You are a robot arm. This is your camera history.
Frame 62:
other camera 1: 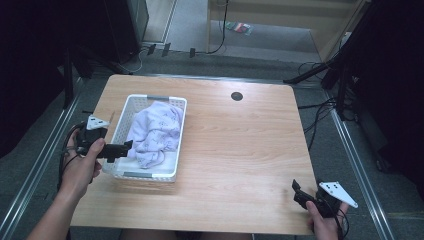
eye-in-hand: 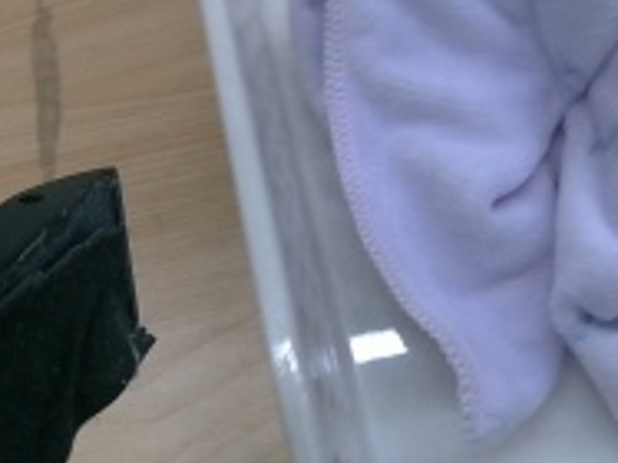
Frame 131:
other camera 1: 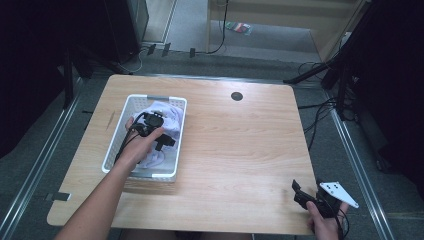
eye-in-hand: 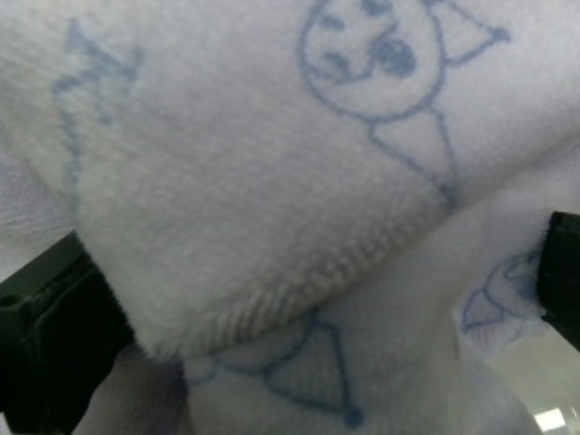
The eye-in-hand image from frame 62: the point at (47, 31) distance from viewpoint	279 millimeters
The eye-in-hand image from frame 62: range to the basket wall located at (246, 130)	152 millimeters
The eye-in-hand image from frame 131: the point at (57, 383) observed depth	61 millimeters
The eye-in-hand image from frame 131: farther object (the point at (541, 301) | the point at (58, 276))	the point at (541, 301)
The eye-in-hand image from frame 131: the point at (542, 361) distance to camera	93 millimeters
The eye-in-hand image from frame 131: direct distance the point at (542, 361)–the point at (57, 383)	103 millimeters
